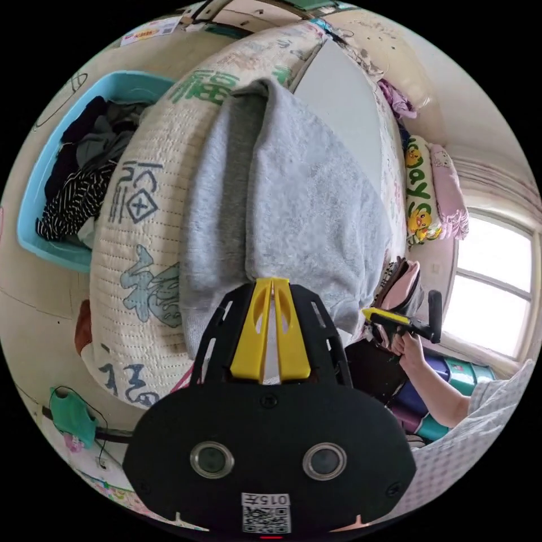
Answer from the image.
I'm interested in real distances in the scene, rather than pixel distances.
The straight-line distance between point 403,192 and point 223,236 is 1.366 m.
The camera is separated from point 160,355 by 0.147 m.
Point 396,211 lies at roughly 0.687 m from the camera.
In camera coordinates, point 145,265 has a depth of 0.129 m.
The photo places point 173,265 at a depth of 0.146 m.
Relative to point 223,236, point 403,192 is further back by 0.676 m.
